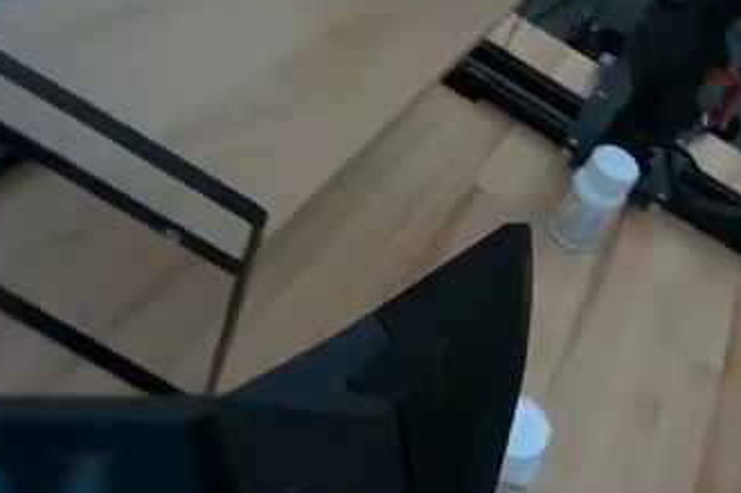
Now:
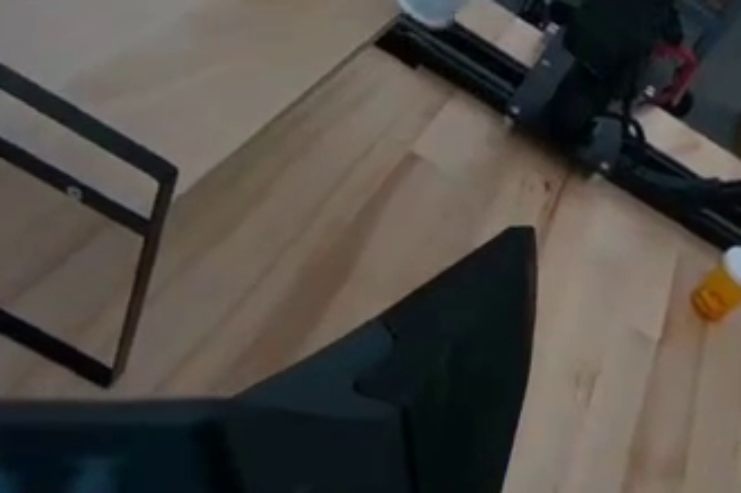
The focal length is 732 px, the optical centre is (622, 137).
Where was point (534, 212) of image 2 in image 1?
[594, 244]
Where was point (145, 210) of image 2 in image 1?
[237, 251]
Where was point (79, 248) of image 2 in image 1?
[168, 283]
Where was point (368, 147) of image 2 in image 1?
[432, 181]
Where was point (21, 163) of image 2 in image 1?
[125, 207]
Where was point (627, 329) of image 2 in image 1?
[689, 360]
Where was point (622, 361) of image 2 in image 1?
[685, 392]
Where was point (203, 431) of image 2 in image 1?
on the gripper
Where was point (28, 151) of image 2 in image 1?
[131, 197]
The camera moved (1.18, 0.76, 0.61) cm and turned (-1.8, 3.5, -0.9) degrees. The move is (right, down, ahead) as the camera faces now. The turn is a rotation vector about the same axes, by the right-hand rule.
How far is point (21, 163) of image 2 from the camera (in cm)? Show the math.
In image 1: (125, 207)
Lens distortion: too large to triangulate
Depth ≈ 32.4 cm
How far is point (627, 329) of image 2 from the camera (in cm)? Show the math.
In image 1: (689, 360)
Lens distortion: small
With the camera's turn undone = (689, 360) rotated by (1.8, -3.5, 0.9) degrees = (640, 335)
Shift in x = 640 - 627 = 13 px
Pixels from centre = 640 - 622 = 18 px
Depth = (focal length * move right - pixels from centre * move ahead) / shift = (732 * 1.18 - 18 * 0.61) / 13 = (863.76 - 10.98) / 13 = 852.78 / 13 = 65.6 cm
